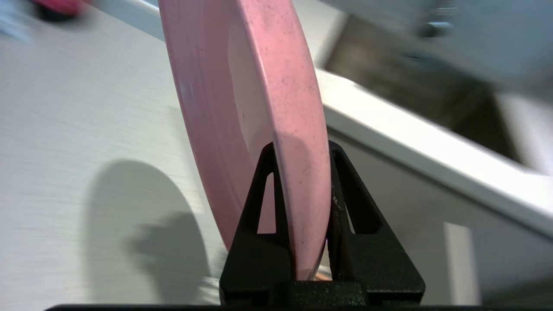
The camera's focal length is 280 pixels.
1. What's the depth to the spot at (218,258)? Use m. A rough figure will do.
About 0.28 m
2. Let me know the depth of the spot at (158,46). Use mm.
About 449 mm
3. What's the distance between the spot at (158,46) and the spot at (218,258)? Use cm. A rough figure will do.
About 35 cm
